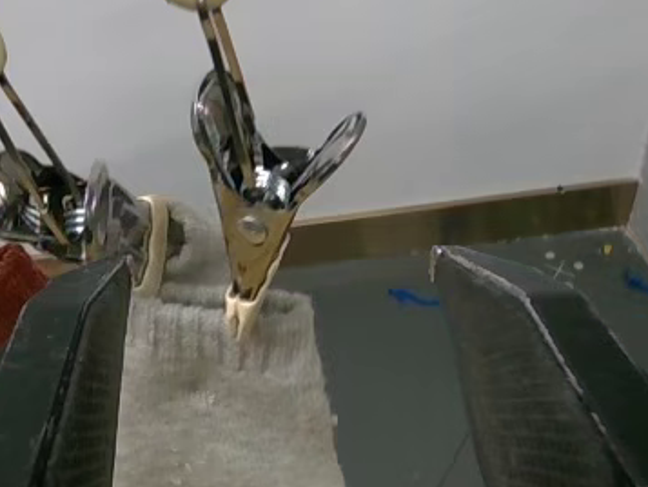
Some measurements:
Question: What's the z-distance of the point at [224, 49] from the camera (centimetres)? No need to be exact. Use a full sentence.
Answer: In camera coordinates, the point at [224, 49] has a depth of 15 cm.

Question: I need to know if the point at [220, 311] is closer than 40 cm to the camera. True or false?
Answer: True.

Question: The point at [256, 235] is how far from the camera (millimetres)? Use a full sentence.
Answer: The point at [256, 235] sits 159 mm from the camera.

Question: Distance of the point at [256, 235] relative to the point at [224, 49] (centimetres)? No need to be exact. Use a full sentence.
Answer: Measured point to point, the point at [224, 49] and the point at [256, 235] are 4 cm apart.

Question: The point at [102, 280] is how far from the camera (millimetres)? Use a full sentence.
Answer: The distance between the lens and the point at [102, 280] is 85 mm.

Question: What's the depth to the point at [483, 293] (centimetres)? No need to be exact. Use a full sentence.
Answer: Along the camera's viewing axis, the point at [483, 293] is 9 cm out.

